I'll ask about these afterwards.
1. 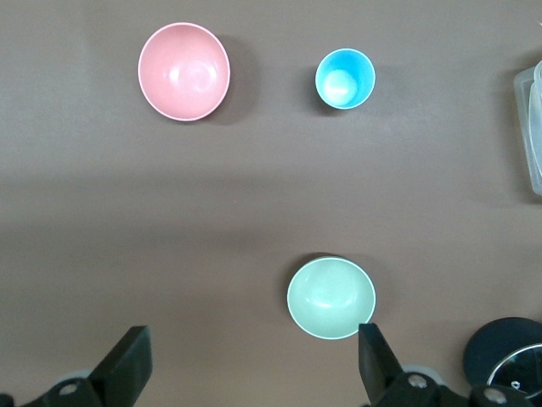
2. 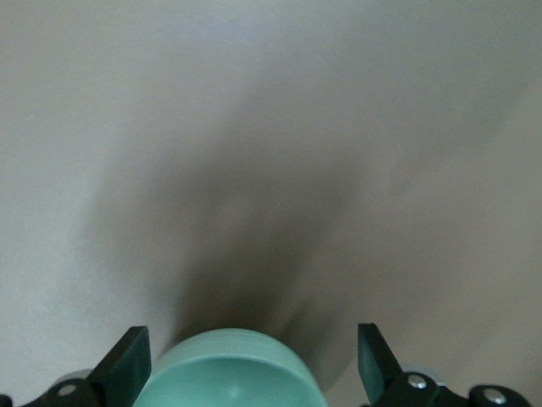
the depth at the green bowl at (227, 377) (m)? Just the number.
0.232
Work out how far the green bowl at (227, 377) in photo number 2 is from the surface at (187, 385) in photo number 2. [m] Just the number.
0.026
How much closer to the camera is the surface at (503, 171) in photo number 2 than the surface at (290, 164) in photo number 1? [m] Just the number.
0.330
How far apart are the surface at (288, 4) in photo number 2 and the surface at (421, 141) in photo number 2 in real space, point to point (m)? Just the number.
0.114
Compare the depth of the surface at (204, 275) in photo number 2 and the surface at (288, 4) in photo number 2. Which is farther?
surface at (204, 275) in photo number 2
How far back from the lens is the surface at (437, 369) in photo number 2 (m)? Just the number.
0.283
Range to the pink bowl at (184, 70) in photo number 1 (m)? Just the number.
0.541
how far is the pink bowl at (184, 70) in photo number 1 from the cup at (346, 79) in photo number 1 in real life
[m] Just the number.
0.246
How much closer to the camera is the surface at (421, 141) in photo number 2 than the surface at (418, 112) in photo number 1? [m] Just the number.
0.301
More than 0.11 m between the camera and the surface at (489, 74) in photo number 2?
Yes.
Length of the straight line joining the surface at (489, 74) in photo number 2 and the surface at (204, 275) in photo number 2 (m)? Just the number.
0.220
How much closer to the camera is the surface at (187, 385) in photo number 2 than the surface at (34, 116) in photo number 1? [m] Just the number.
0.366
